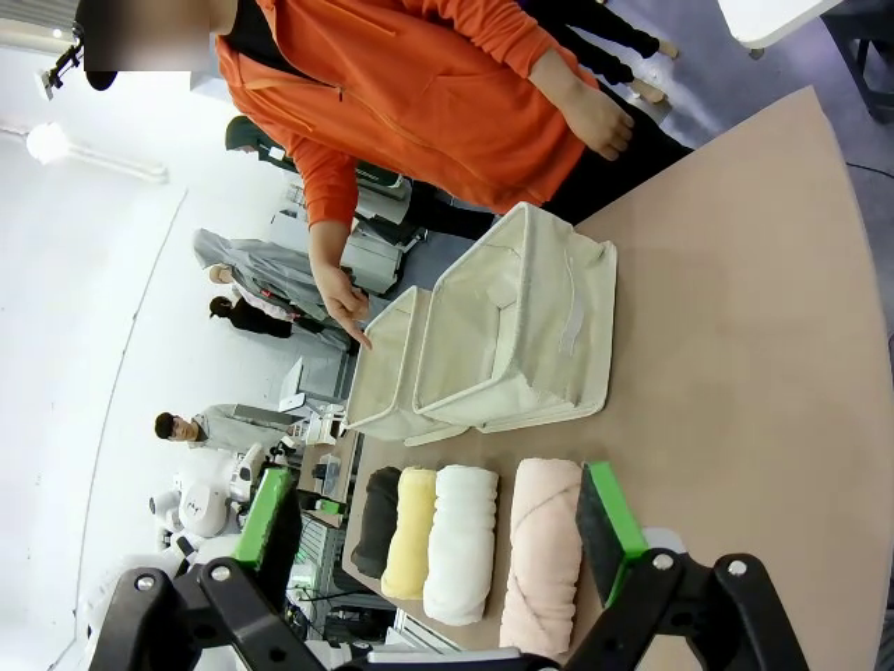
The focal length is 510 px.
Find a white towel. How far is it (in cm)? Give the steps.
Pixel: (461, 541)
Endpoints: (428, 542), (494, 549)
Apparent size = √((494 − 428)² + (549 − 542)²) = 66 px
Physical size ≈ 8.5 cm
Depth = focal length × physical size / apparent size = 510 × 8.5 / 66 = 65.7 cm
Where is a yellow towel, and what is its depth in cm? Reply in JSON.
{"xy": [405, 573], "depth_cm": 72.4}
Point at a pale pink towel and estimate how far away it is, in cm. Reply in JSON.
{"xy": [545, 565], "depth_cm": 46.6}
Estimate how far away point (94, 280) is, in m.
4.623
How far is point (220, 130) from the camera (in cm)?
470.7
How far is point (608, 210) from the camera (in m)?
0.635
